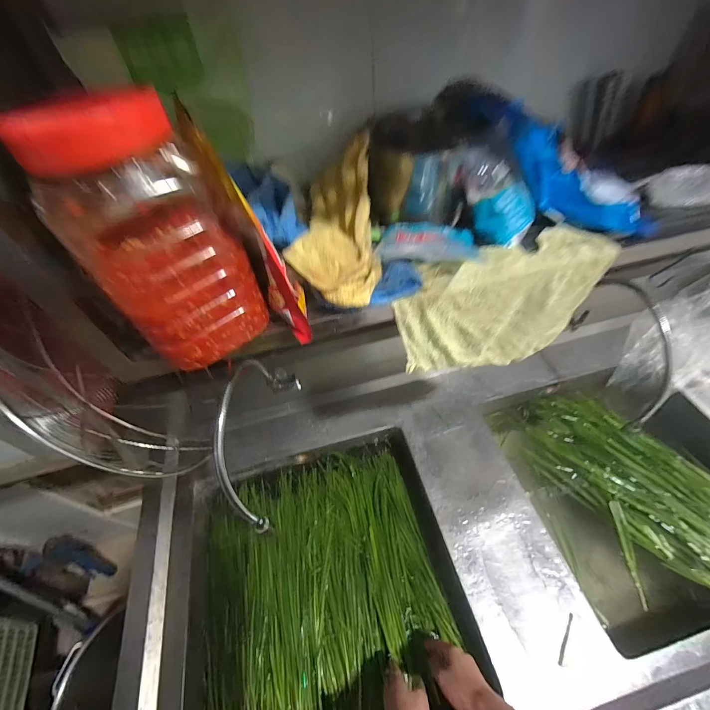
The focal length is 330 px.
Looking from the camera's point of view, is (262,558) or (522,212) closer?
(522,212)

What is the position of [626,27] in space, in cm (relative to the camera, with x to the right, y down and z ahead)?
(43.3, -52.1, 52.8)

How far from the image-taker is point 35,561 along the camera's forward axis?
1.073m

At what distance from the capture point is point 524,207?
0.402 meters

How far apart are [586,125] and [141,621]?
1.155 meters

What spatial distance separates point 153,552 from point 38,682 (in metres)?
0.935

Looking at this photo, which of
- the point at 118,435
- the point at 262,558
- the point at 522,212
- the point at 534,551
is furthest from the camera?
the point at 262,558

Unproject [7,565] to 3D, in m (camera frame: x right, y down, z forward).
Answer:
(-1.007, 0.611, 0.962)

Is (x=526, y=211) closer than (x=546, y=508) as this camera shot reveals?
Yes

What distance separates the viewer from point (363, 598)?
2.232 ft

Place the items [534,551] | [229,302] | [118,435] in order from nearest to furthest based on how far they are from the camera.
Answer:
[229,302] < [118,435] < [534,551]

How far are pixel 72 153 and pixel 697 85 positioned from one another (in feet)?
2.889

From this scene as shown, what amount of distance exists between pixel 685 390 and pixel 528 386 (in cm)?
39.3

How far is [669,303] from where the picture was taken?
3.093 feet

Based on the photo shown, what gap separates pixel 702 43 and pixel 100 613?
219.2 centimetres

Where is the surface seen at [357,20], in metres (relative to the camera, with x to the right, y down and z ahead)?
(0.003, -0.443, 0.439)

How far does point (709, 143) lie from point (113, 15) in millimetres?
896

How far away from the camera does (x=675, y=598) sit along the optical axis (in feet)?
2.231

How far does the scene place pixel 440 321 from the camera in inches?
16.21

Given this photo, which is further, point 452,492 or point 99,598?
point 99,598

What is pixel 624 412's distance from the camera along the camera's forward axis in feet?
3.204

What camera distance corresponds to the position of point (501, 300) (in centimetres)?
41.0

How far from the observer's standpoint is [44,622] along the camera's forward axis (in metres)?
1.098
